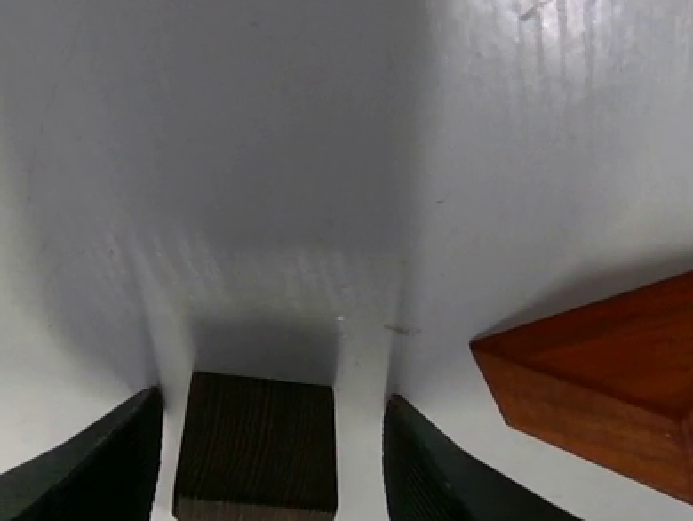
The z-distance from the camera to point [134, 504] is 11.4 centimeters.
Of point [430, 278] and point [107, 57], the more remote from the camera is point [430, 278].
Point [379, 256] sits 12.3 centimeters from the camera.
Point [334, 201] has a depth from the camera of 11.5 centimeters.
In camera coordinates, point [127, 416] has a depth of 11.9 centimeters.
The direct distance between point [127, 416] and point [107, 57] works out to 6.0 centimeters.
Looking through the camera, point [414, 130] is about 10.8 centimeters away.
